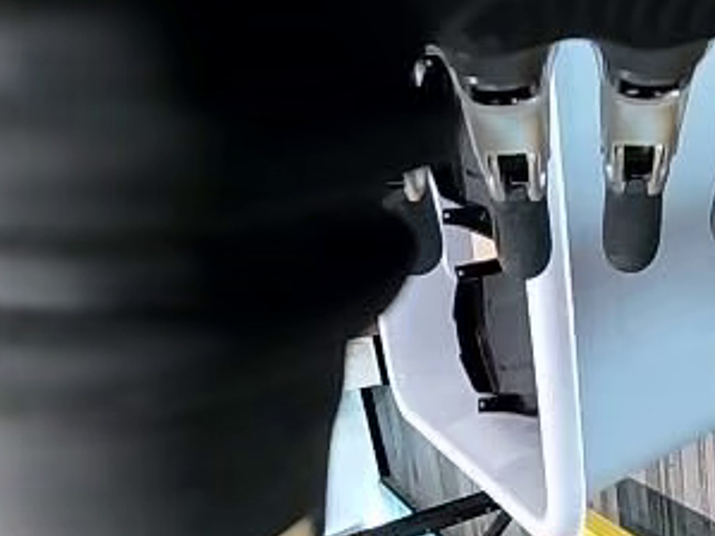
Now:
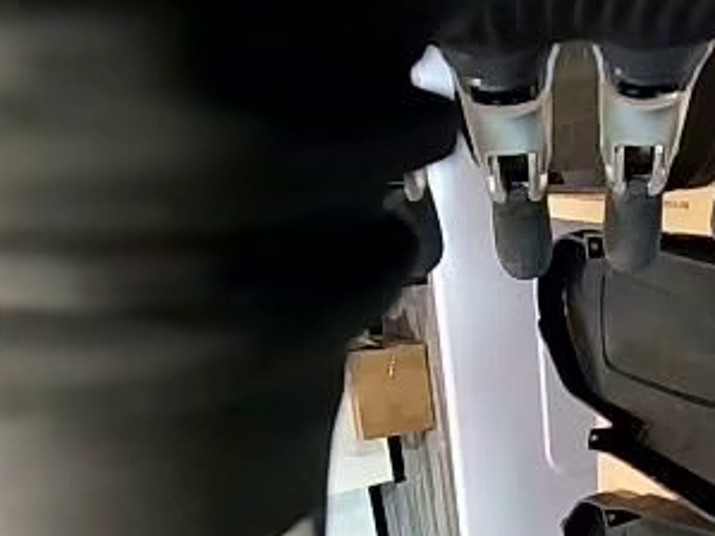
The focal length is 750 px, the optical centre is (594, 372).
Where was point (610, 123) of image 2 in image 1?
on the gripper
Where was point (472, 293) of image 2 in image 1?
hidden
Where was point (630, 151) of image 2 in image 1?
on the gripper
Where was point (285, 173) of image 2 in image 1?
on the gripper
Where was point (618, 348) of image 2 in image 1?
hidden
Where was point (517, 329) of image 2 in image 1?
hidden
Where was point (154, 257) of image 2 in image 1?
on the gripper
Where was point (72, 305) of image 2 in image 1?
on the gripper
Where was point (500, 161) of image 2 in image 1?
on the gripper
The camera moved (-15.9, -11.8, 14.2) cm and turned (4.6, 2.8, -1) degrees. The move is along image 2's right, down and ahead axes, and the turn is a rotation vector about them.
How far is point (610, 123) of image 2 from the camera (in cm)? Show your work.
In image 1: it moves with the camera, so can't triangulate
Estimated depth ≈ 14.3 cm
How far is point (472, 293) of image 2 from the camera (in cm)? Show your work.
In image 1: hidden, so can't triangulate
Estimated depth ≈ 52.7 cm
